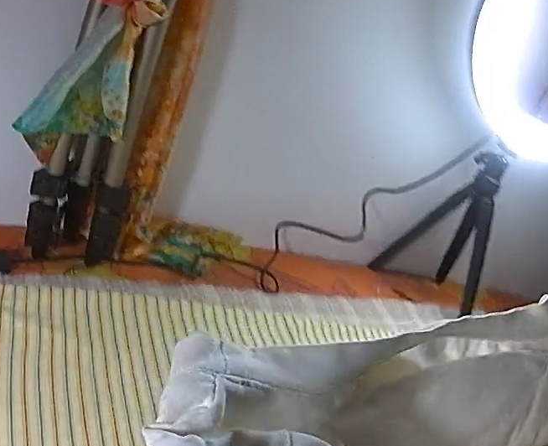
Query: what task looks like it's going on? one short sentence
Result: It looks like a pale piece of clothing is being handled or folded on a striped cloth.
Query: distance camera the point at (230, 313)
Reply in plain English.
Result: The camera is 40.7 cm from the point at (230, 313).
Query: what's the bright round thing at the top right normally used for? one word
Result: Lighting
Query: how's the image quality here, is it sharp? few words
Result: Soft and slightly blurry
